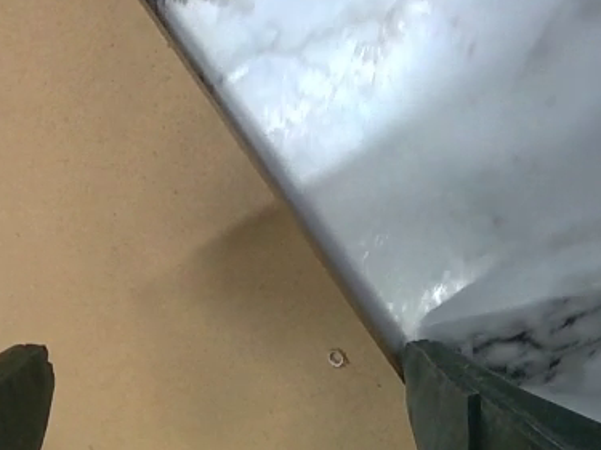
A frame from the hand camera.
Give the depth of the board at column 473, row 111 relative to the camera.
Approximately 12.4 centimeters.
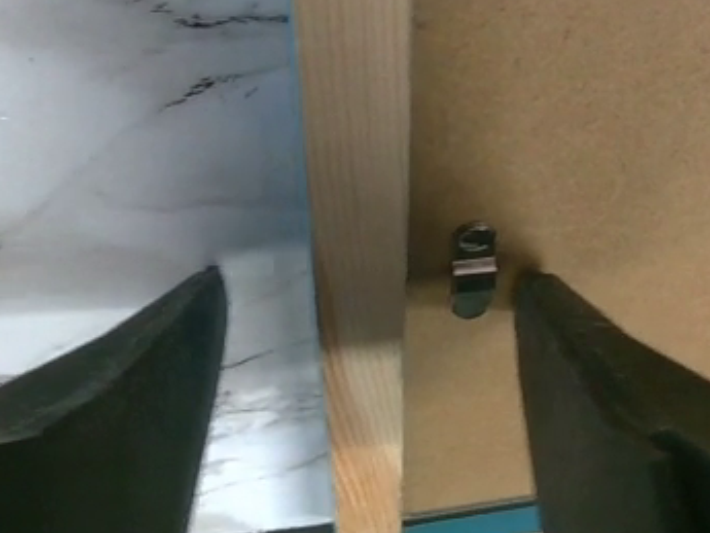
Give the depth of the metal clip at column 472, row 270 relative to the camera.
Approximately 15.1 centimeters.
